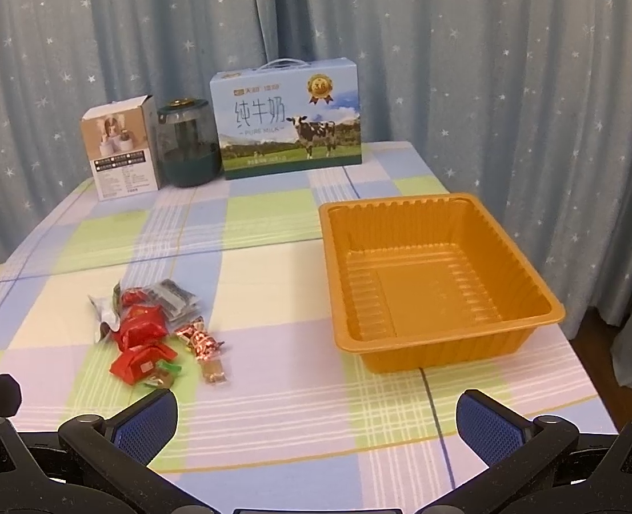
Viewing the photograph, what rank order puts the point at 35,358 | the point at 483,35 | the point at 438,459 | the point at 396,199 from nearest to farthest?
1. the point at 438,459
2. the point at 35,358
3. the point at 396,199
4. the point at 483,35

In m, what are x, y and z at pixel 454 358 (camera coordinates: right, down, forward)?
(0.133, 0.095, 0.387)

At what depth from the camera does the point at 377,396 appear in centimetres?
37.8

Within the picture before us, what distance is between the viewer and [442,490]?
290mm

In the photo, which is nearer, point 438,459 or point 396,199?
point 438,459

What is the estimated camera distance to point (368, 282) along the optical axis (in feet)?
1.720

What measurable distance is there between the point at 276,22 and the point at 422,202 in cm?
57.4

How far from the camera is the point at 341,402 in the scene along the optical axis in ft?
1.235

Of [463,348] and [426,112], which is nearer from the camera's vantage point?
[463,348]

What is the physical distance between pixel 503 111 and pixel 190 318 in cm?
98.7

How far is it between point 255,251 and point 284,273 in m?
0.073

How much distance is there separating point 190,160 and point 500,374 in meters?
0.675

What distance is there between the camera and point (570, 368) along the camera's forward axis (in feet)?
1.221

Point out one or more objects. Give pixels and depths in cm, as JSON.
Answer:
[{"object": "orange tray", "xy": [438, 288], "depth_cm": 50.6}]

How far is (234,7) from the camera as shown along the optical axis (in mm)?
794

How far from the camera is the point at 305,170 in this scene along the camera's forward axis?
0.843 m

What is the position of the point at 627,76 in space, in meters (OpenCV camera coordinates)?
(0.847, -0.516, 0.871)

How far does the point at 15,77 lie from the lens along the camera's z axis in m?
0.850
